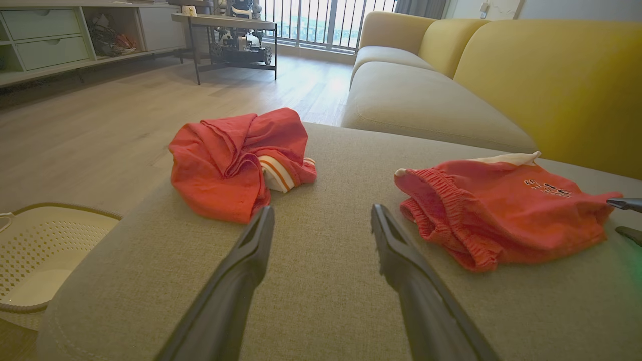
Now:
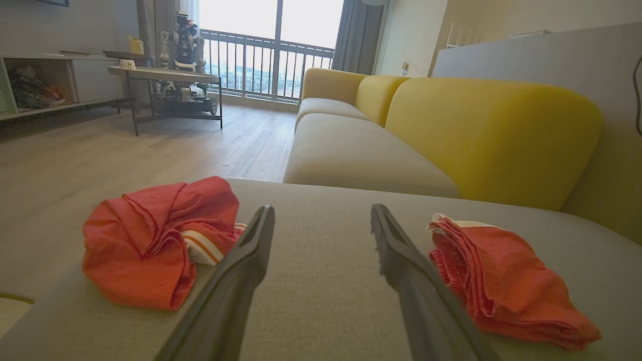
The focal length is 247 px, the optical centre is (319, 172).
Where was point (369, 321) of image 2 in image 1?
[443, 260]
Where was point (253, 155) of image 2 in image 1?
[306, 106]
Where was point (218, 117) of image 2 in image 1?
[273, 67]
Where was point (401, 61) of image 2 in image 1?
[480, 3]
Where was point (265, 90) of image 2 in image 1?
[319, 39]
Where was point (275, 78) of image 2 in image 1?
[331, 27]
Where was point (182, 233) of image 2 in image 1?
[258, 158]
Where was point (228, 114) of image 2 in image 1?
[283, 65]
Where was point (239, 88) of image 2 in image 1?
[294, 37]
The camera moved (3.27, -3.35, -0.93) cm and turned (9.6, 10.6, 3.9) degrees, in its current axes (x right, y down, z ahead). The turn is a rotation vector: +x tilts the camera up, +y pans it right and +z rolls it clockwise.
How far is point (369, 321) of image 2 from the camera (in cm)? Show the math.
In image 1: (443, 260)
Lens distortion: small
With the camera's turn undone = (443, 260) rotated by (-9.6, -10.6, -3.9) degrees = (404, 294)
Disparity in x = 404 - 369 = 35 px
Pixels from centre = 404 - 319 = 85 px
Depth = (focal length * move right - pixels from centre * move ahead) / disparity = (247 * 3.27 - 85 * (-0.93)) / 35 = (807.69 - (-79.05)) / 35 = 886.74 / 35 = 25.3 cm
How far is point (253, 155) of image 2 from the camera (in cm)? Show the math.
In image 1: (306, 106)
Lens distortion: small
With the camera's turn undone = (306, 106) rotated by (-9.6, -10.6, -3.9) degrees = (257, 150)
Disparity in y = 150 - 155 = -5 px, too small to triangulate
Depth ≈ 177.1 cm
